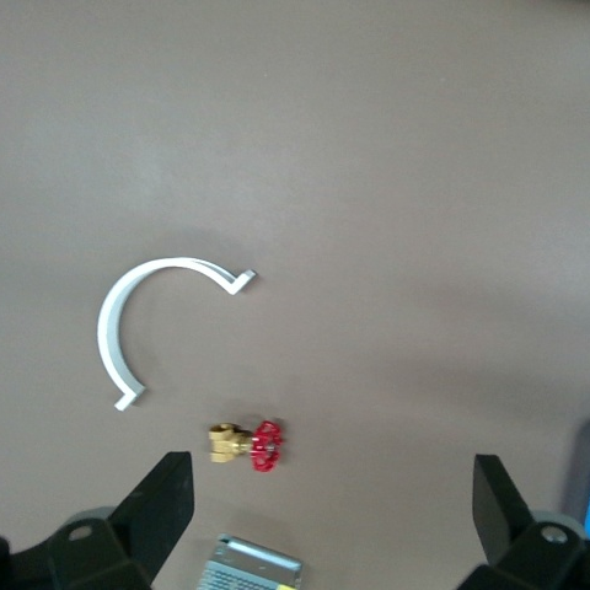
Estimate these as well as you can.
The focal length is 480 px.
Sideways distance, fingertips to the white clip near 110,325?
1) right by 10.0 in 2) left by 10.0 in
2)
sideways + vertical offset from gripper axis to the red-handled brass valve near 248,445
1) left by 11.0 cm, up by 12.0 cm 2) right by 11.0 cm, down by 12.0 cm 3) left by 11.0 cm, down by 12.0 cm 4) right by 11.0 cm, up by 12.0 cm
3)
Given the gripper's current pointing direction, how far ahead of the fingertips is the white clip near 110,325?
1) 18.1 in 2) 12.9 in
2)
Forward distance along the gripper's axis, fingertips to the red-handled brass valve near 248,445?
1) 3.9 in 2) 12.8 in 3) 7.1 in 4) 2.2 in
2)
